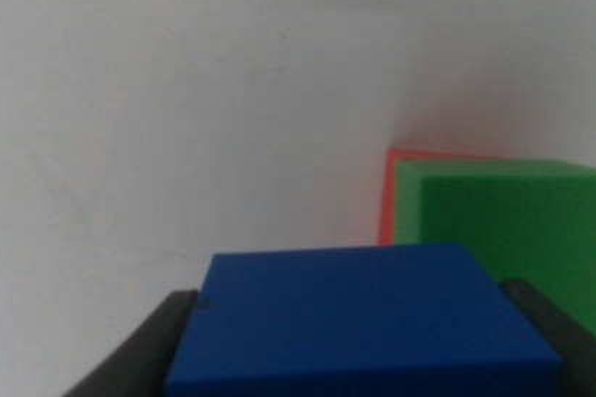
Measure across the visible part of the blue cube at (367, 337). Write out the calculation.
Physical size ≈ 5.3 cm
Edges: (183, 337), (540, 337)
Apparent size = 540 - 183 = 357 px
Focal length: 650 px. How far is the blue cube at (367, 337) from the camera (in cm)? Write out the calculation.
Distance from the camera = focal length × physical size / apparent size = 650 × 5.3 / 357 = 9.6 cm
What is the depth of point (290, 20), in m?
0.239
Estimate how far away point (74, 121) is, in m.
0.240
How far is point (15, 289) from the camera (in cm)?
24.4
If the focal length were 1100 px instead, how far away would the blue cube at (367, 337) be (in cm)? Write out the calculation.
Distance from the camera = focal length × physical size / apparent size = 1100 × 5.3 / 357 = 16.3 cm
